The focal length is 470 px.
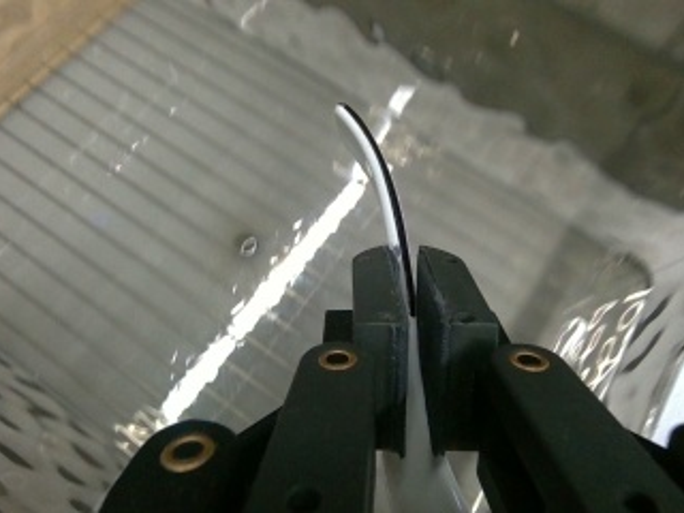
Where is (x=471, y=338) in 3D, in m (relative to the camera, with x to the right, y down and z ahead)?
(0.021, 0.014, 0.076)

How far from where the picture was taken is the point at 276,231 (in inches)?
6.65

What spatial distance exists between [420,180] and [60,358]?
0.456ft

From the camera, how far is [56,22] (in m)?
0.19

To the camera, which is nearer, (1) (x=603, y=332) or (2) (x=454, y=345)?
(2) (x=454, y=345)

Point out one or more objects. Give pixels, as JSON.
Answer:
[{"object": "thin white utensil", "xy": [381, 187]}]

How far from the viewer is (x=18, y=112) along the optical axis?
0.616ft

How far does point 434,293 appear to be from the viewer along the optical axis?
0.09m

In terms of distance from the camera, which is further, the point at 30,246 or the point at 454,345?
the point at 30,246

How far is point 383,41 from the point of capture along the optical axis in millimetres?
183

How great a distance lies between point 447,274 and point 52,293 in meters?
0.14

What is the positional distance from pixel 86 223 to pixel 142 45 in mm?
80

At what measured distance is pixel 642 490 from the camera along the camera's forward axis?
0.05 metres

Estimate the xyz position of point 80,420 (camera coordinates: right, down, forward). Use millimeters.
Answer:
(-83, 52, 151)

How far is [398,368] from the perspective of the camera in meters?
0.08

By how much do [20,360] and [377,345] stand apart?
0.457 feet

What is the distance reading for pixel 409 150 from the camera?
0.18 metres

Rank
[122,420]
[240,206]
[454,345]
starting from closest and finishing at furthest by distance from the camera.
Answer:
[454,345], [122,420], [240,206]
